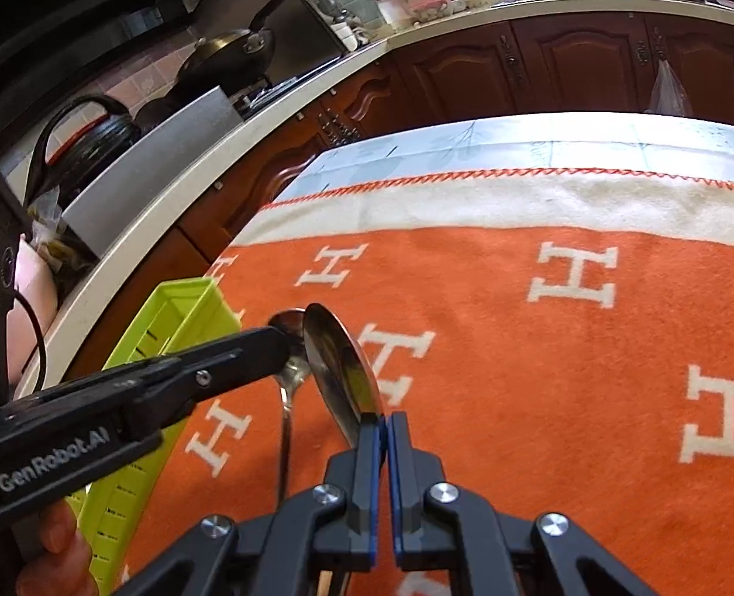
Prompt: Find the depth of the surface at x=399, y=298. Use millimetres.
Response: About 214 mm

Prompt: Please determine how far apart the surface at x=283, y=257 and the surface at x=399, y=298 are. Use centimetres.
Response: About 14.7 cm

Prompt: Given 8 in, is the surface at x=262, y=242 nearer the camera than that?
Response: No

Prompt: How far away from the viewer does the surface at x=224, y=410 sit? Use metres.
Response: About 0.218 m

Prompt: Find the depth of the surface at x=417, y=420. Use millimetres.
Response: About 154 mm

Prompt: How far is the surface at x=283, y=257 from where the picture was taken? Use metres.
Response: About 0.319 m

